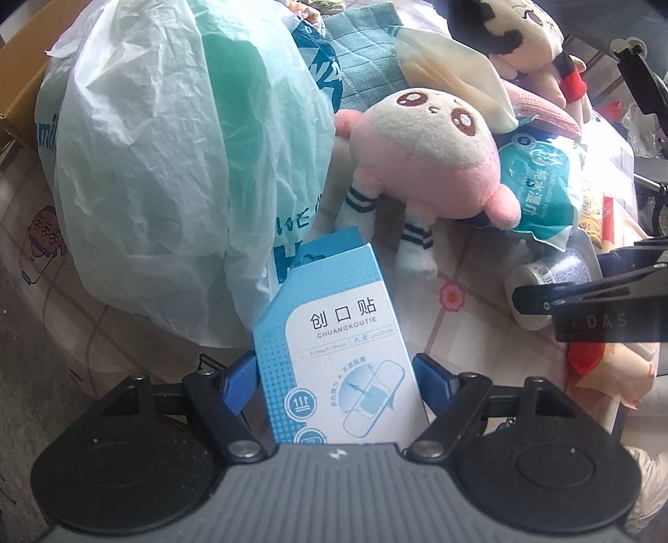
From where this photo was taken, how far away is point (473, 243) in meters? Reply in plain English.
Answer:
It's about 0.200 metres away.
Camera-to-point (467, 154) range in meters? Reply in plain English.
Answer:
That's 0.138 metres.
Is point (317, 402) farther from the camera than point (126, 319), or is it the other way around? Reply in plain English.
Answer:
Looks like point (126, 319).
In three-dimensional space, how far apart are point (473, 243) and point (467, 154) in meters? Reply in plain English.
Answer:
Looks like 0.078 metres.
